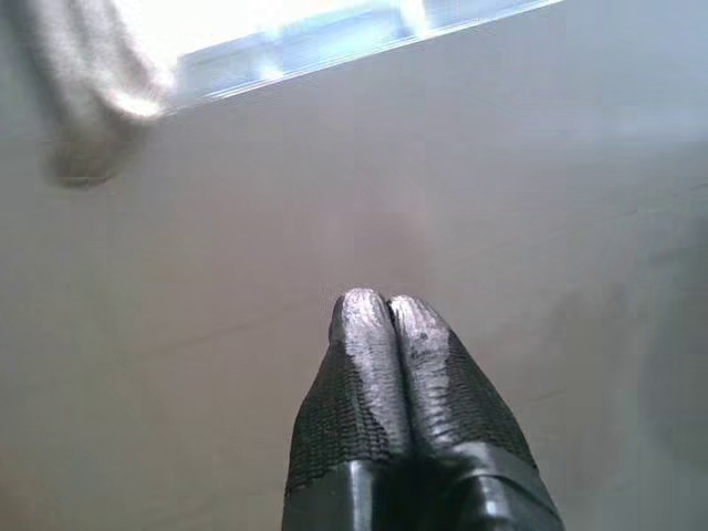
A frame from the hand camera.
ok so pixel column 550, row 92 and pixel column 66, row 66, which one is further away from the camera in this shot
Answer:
Pixel column 550, row 92.
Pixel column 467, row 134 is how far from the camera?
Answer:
~46.4 cm.
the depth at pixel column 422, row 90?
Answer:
~44.1 cm.
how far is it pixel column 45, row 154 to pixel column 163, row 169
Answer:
~10.5 cm.
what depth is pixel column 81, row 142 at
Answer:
~41.3 cm.
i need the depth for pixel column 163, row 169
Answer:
~42.9 cm.
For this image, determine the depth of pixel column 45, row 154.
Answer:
~41.4 cm.
